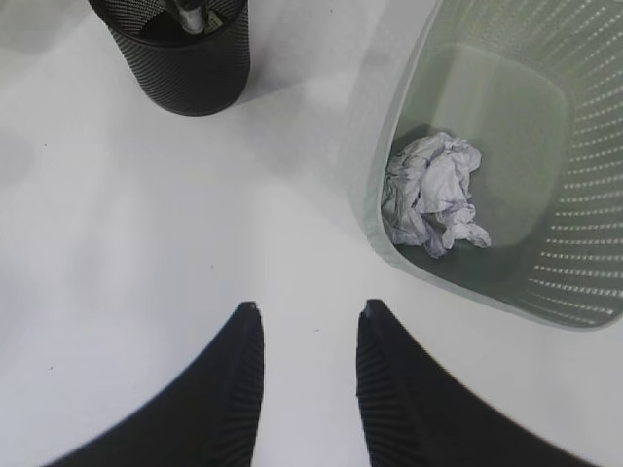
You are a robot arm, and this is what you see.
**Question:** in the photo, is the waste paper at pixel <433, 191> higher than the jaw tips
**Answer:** Yes.

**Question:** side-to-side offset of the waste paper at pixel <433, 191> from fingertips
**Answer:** Right 7.9cm.

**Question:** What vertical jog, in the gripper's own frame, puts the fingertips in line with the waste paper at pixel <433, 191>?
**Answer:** Down 3.3cm.

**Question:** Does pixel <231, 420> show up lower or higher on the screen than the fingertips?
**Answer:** Lower.

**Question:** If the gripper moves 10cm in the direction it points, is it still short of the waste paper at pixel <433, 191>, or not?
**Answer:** Yes.

